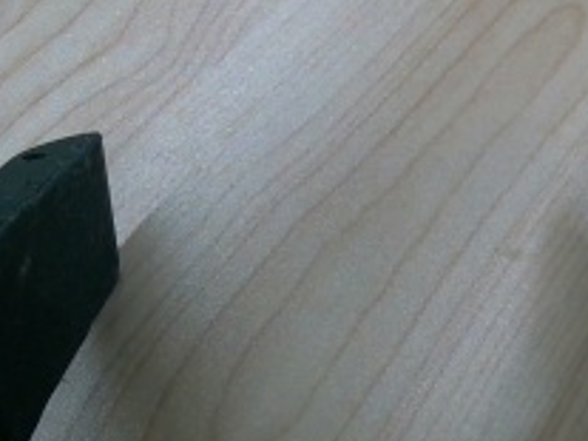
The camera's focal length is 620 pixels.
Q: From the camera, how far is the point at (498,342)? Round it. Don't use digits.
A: Four inches
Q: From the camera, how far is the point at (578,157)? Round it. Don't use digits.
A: Four inches
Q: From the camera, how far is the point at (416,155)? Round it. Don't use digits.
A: Four inches
